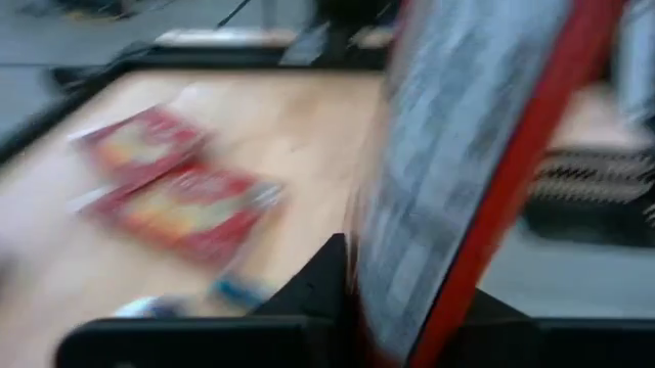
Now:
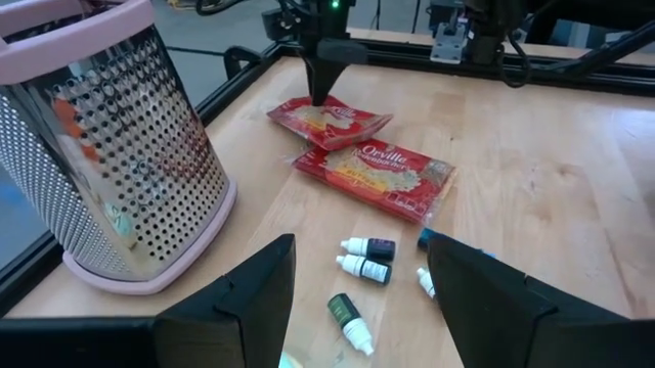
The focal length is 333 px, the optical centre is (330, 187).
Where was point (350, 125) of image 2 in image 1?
[164, 150]
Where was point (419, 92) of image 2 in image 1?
[271, 98]
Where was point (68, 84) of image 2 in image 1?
out of view
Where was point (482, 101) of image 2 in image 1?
[337, 101]
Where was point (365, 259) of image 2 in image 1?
hidden
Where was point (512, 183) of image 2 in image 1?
[347, 197]
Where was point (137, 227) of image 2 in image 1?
out of view
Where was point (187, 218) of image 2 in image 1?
out of view
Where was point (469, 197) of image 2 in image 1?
[294, 223]
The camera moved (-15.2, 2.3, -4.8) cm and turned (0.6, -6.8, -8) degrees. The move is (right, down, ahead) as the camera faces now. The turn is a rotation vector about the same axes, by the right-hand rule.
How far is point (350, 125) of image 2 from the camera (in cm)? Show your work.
Match in image 1: (164, 150)
Lens distortion: small
With the camera's turn undone = (164, 150) rotated by (-0.6, 6.8, 8) degrees = (217, 136)
Shift in x = 217 - 350 = -133 px
Pixels from centre = 217 - 330 = -113 px
Depth = (focal length × move right - pixels from centre × move ahead) / shift = (333 × (-15.2) - (-113) × (-4.8)) / (-133) = (-5061.6 - 542.4) / (-133) = -5604 / (-133) = 42.1 cm
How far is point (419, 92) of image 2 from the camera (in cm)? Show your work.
Match in image 1: (271, 98)
Lens distortion: small
With the camera's turn undone = (271, 98) rotated by (-0.6, 6.8, 8) degrees = (324, 98)
Shift in x = 324 - 419 = -95 px
Pixels from centre = 324 - 330 = -6 px
Depth = (focal length × move right - pixels from centre × move ahead) / shift = (333 × (-15.2) - (-6) × (-4.8)) / (-95) = (-5061.6 - 28.8) / (-95) = -5090.4 / (-95) = 53.6 cm
